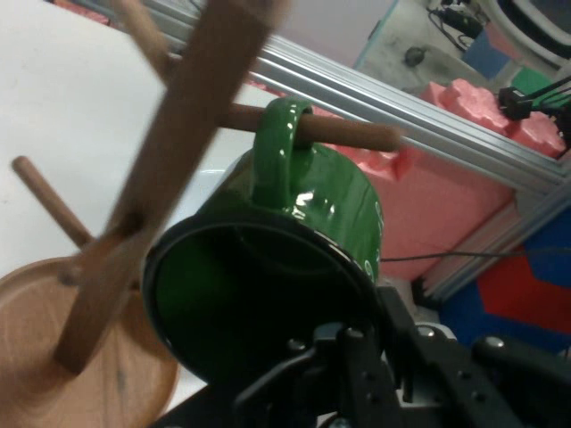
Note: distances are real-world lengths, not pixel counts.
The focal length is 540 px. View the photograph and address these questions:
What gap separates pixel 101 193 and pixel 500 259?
99.5 centimetres

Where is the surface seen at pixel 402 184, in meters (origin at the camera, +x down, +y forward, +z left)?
(-0.063, 1.139, -0.246)

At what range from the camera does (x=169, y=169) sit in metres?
0.215

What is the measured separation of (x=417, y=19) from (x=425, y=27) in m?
0.061

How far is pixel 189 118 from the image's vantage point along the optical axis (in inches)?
7.76

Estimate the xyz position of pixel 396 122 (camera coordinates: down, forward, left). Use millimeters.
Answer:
(-161, 954, -195)

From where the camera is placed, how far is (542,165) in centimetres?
103.3

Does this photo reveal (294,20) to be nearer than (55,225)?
No

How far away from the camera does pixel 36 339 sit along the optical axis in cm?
38.5

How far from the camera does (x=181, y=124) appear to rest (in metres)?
0.200

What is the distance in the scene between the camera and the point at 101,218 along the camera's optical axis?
477 millimetres

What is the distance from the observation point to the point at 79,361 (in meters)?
0.366

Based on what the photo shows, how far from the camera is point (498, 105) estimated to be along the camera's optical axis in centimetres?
108.1

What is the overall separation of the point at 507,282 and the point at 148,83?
0.929 meters

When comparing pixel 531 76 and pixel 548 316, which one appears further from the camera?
pixel 531 76

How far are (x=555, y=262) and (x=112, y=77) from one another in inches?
36.70

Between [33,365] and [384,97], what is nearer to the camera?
[33,365]
